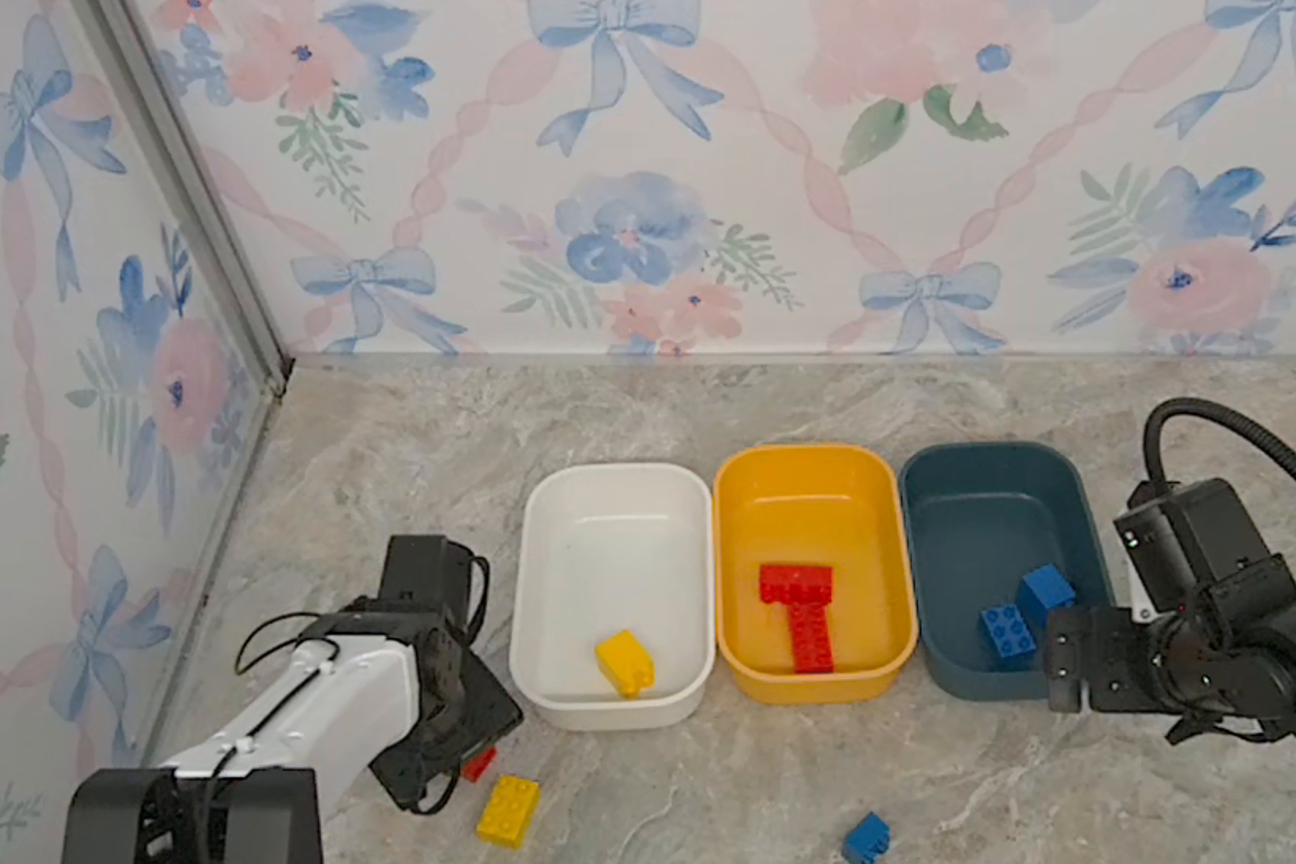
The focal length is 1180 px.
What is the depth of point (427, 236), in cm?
114.8
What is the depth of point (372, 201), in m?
1.115
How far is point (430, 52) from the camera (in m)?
1.003
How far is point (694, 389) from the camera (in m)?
1.215
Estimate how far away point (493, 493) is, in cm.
112.5
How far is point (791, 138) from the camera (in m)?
1.072
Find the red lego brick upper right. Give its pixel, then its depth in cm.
(779, 583), 103.3 cm
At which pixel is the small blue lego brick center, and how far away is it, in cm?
(871, 836), 89.3 cm
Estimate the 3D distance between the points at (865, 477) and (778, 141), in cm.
31.6
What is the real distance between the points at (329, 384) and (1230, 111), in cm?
91.2
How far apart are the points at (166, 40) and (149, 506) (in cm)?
39.7
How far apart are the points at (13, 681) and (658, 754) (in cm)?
47.0
